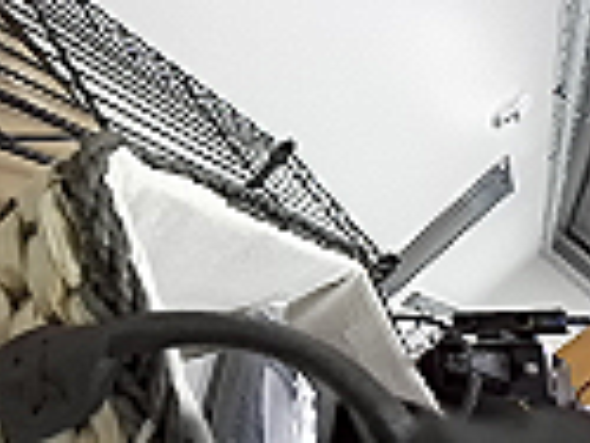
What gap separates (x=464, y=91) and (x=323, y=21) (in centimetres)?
55.7

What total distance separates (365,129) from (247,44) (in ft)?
1.328

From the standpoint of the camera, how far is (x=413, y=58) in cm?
91.2

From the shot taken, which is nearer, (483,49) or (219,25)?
(219,25)

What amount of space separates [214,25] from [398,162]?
695mm

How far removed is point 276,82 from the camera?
756 mm

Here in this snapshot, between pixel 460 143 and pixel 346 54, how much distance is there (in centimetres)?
63.5

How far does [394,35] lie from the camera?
0.832 metres

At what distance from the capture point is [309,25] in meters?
0.709

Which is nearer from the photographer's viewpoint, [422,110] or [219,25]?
[219,25]

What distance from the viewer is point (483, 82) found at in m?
1.130

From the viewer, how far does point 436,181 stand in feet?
4.511

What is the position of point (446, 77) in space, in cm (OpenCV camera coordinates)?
(36.0, -34.4, 102.5)

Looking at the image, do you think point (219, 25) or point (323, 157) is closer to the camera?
point (219, 25)

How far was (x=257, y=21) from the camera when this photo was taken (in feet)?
2.125

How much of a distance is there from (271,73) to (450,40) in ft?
1.487

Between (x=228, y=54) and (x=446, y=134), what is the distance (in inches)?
29.68

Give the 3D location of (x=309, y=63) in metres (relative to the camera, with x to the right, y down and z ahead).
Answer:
(0.025, -0.282, 0.764)

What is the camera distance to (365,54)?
0.823 meters

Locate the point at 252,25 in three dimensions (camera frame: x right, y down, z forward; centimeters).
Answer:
(-6.5, -29.8, 64.9)

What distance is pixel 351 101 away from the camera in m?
0.897
